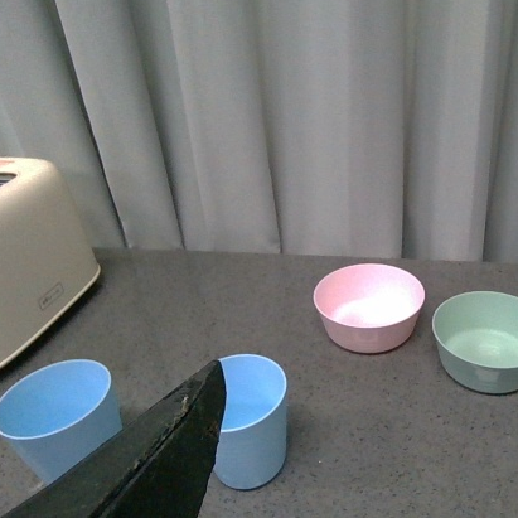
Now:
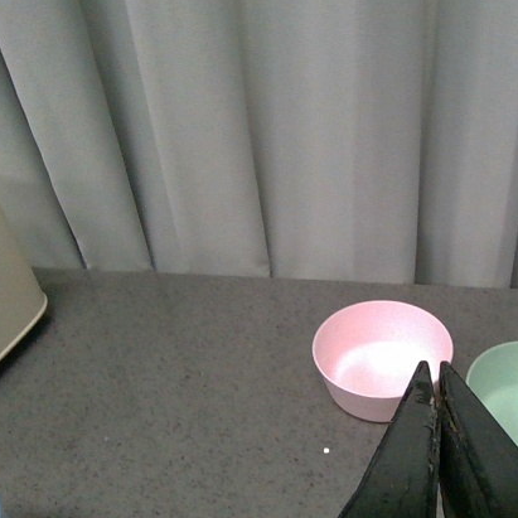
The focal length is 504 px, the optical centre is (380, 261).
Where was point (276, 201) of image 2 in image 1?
[286, 188]
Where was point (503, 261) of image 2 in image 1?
[475, 238]
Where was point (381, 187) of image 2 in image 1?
[371, 175]
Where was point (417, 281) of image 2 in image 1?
[404, 256]
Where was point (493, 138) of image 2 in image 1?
[461, 133]
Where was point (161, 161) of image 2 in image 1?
[194, 154]
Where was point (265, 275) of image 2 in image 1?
[276, 251]
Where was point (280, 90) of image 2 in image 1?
[290, 96]
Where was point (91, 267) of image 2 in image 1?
[132, 246]
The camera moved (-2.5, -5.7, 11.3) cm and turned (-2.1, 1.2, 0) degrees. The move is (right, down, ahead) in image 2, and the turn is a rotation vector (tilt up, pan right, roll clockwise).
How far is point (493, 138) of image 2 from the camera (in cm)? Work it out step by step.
Same point in image 1: (461, 133)
Lens distortion: small
Without the rotation = (461, 133) rotated by (2.1, -1.2, 0) degrees = (451, 114)
Parallax in x = 451 - 493 = -42 px
Pixels from centre = 451 - 380 = 71 px
Depth = (focal length * move right - pixels from centre * move ahead) / parallax = (504 * (-2.5) - 71 * 11.3) / (-42) = (-1260 - 802.3) / (-42) = -2062.3 / (-42) = 49.1 cm
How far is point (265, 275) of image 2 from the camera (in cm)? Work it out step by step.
Same point in image 1: (276, 251)
Lens distortion: small
Without the rotation = (276, 251) rotated by (2.1, -1.2, 0) degrees = (265, 232)
Parallax in y = 232 - 275 = -43 px
Pixels from centre = 232 - 261 = -29 px
Depth = (focal length * move down - pixels from centre * move ahead) / parallax = (504 * (-5.7) - (-29) * 11.3) / (-43) = (-2872.8 - (-327.7)) / (-43) = -2545.1 / (-43) = 59.2 cm
